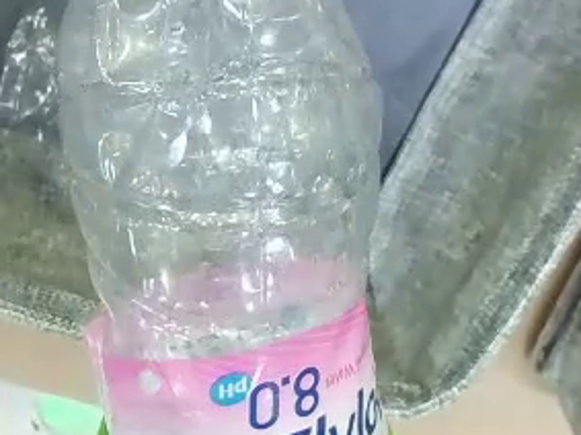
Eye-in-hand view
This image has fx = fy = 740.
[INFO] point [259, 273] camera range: 0.108 m
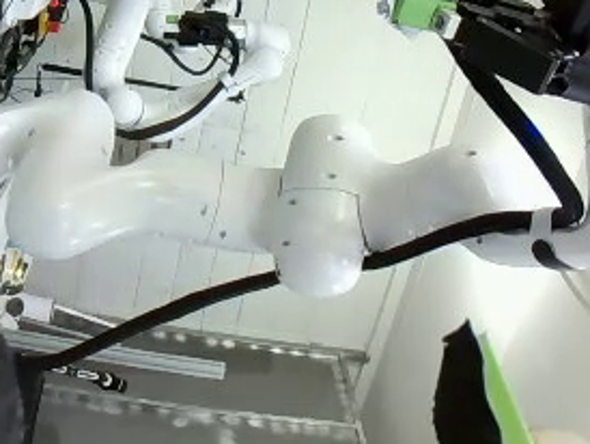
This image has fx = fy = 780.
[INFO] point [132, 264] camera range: 4.016 m
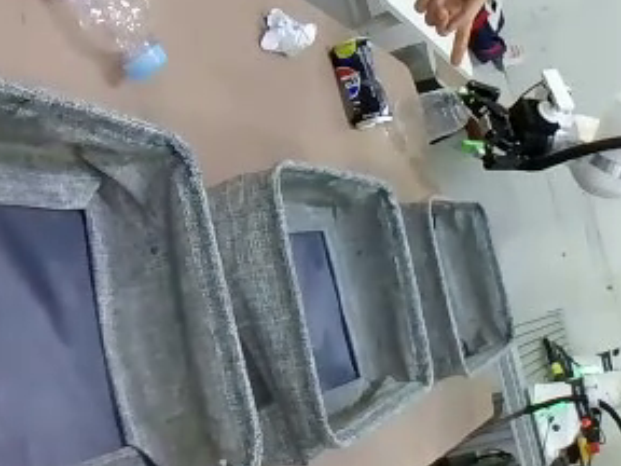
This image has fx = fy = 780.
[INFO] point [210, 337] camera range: 0.489 m
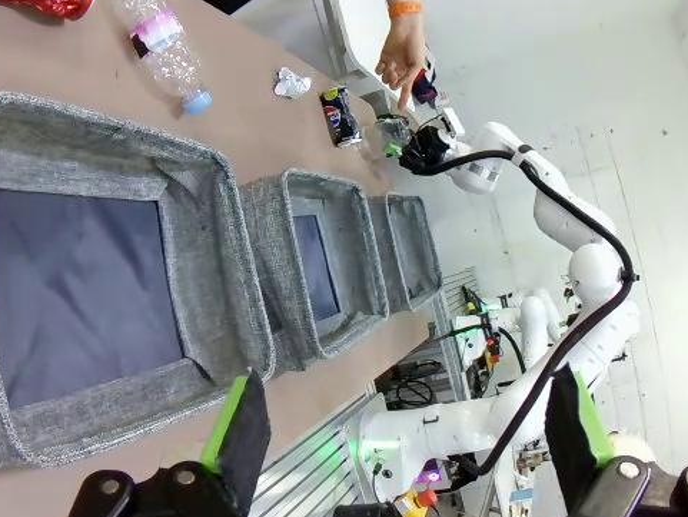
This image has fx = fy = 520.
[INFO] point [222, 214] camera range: 0.496 m
